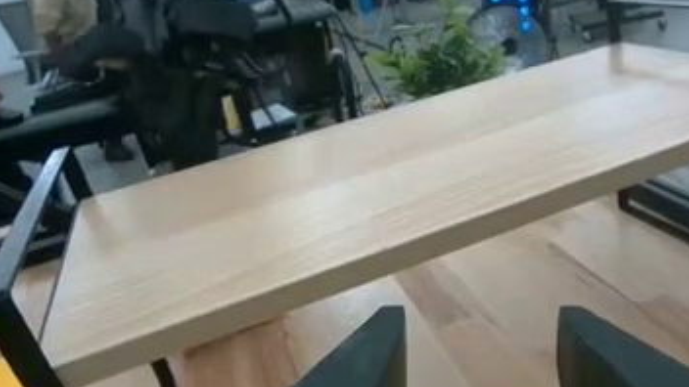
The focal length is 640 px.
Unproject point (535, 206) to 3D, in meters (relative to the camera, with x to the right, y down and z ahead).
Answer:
(0.083, 0.006, 0.268)

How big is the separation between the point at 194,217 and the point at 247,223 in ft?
0.127

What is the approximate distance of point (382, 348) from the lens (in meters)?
0.087

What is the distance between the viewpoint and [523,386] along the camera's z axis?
0.364m

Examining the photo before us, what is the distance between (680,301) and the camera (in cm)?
39.8

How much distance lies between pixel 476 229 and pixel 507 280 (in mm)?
227

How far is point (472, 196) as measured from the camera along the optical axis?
28.0 cm

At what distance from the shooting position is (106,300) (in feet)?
0.894

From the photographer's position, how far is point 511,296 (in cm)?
45.3

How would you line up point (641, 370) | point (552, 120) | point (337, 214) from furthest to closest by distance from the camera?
1. point (552, 120)
2. point (337, 214)
3. point (641, 370)

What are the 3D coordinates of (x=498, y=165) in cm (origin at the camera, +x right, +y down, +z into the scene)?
(7.6, -1.4, 30.7)

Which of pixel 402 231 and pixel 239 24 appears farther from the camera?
pixel 239 24

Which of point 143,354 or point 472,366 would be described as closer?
point 143,354

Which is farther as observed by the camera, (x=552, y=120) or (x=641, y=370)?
(x=552, y=120)

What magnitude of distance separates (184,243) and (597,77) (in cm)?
27.3

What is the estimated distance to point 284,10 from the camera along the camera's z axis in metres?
1.245

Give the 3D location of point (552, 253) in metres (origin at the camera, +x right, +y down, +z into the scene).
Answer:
(0.168, 0.048, 0.494)

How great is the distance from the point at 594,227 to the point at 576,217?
0.085ft

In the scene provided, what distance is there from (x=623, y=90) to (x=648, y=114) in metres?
0.045

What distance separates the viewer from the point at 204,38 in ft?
1.827

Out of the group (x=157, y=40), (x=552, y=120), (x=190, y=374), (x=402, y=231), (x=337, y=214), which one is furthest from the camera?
(x=157, y=40)

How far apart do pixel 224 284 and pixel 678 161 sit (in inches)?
8.29

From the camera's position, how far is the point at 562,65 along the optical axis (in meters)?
0.439
